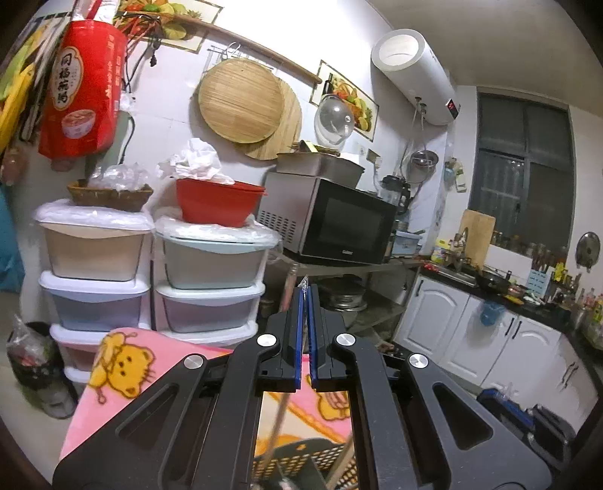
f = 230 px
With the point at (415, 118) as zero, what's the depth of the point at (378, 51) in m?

-0.46 m

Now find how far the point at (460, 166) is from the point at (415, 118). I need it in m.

0.61 m

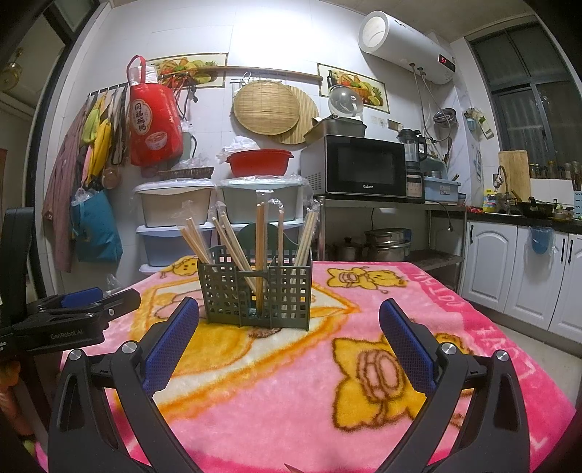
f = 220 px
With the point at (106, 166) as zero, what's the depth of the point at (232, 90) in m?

0.18 m

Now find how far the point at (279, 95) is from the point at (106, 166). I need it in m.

1.08 m

